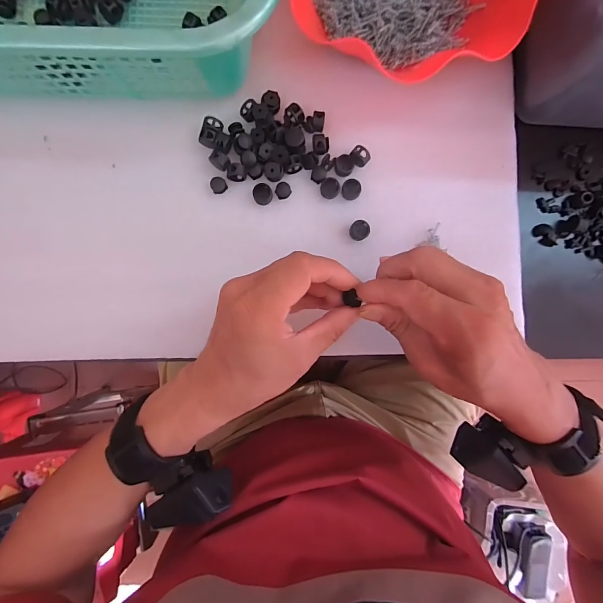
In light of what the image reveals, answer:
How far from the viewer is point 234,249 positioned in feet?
1.008

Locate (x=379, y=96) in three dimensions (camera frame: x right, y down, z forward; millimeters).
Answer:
(72, -189, 313)

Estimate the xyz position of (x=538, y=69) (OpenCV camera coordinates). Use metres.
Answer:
(0.207, -0.202, 0.296)

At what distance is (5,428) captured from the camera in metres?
0.873

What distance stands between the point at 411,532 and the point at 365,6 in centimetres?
45.0

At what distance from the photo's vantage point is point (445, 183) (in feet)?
1.022

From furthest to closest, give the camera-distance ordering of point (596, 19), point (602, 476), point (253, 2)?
1. point (602, 476)
2. point (596, 19)
3. point (253, 2)

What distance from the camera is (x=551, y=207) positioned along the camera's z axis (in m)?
0.326

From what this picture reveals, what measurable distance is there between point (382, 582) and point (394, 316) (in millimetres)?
182

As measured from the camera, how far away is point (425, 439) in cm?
43.0

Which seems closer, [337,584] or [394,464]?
[337,584]

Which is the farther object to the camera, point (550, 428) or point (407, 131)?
point (407, 131)

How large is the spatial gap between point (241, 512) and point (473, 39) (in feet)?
1.434

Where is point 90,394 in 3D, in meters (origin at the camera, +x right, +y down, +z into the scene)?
(-0.630, 0.279, 1.014)

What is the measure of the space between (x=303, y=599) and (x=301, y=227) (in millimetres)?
279

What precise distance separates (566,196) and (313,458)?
0.355m

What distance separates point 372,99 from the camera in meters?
0.314

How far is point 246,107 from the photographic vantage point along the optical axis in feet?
0.965

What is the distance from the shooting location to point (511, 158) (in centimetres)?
31.4

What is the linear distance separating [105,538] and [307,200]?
12.26 inches

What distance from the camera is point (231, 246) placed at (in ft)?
1.007

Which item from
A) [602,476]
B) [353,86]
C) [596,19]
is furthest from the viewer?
[353,86]
